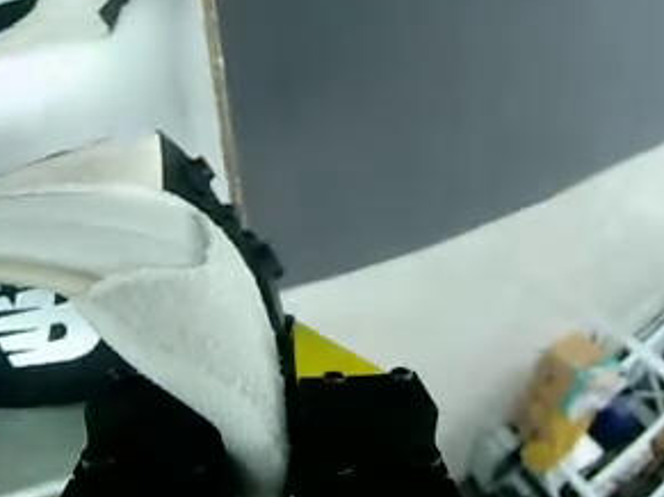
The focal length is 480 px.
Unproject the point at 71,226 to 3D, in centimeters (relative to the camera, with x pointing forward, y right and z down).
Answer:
(8.1, -4.8, -0.2)

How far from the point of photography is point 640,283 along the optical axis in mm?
2751

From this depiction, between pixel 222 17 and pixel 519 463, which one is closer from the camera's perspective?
pixel 222 17

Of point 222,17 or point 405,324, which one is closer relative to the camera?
point 222,17

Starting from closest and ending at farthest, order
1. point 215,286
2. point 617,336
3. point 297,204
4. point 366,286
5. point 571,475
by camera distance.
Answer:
point 215,286 < point 297,204 < point 366,286 < point 571,475 < point 617,336

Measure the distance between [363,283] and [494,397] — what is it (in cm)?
134.8

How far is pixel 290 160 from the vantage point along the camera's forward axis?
0.333 metres

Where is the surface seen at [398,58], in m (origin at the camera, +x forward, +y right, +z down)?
(0.327, 0.051, -0.135)

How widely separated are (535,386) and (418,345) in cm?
109.4

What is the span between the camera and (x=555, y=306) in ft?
7.461

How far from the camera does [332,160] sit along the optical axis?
13.67 inches

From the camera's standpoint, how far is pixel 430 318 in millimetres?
1851

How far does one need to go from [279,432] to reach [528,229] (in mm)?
1979

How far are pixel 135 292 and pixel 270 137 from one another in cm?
25.5

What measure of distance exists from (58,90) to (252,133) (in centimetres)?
13.0

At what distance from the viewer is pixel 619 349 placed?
2.921 metres

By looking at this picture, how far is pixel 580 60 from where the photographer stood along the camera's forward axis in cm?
41.4

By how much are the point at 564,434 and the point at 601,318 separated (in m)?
0.816

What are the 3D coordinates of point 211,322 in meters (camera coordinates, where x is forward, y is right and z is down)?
(0.083, -0.021, 0.014)

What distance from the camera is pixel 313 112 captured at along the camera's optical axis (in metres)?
0.322

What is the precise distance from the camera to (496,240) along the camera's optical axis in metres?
1.826

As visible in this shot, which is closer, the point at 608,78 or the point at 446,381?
the point at 608,78

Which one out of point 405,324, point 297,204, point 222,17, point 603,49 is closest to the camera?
point 222,17
